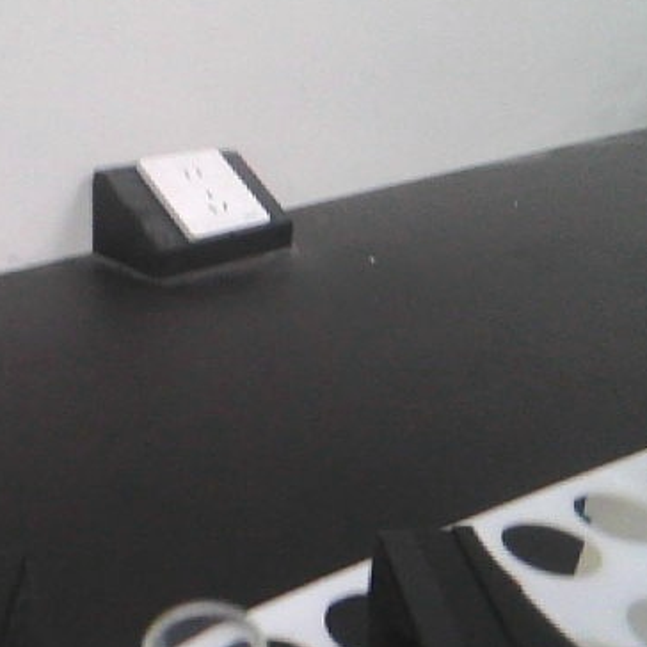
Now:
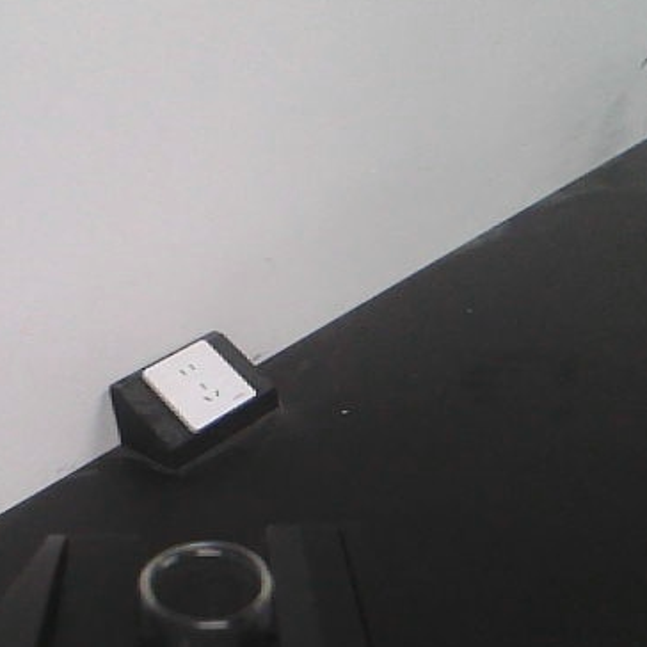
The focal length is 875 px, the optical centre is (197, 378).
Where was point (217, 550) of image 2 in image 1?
on the gripper
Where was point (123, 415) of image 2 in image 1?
[105, 208]
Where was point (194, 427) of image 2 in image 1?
[192, 234]
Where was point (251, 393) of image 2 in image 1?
[264, 217]
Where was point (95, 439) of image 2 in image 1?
[63, 234]
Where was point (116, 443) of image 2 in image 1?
[87, 249]
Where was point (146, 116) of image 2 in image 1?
out of view
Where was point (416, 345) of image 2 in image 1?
[456, 222]
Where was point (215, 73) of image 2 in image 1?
out of view
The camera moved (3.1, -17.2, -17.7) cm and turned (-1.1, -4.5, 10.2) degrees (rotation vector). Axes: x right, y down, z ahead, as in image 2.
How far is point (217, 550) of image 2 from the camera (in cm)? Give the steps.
In image 1: it moves with the camera, so can't triangulate
Estimated depth ≈ 11.3 cm
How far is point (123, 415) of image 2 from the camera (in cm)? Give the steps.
In image 1: (105, 208)
Lens distortion: small
Without the rotation = (105, 208) rotated by (1.1, 4.5, -10.2) degrees = (143, 205)
Parallax in y = 205 - 415 = -210 px
Pixels from centre = 205 - 378 = -173 px
Depth = (focal length · move down - pixels from centre · move ahead) / parallax = (875 · (-17.2) - (-173) · (-17.7)) / (-210) = (-15050 - 3062.1) / (-210) = -18112.1 / (-210) = 86.2 cm
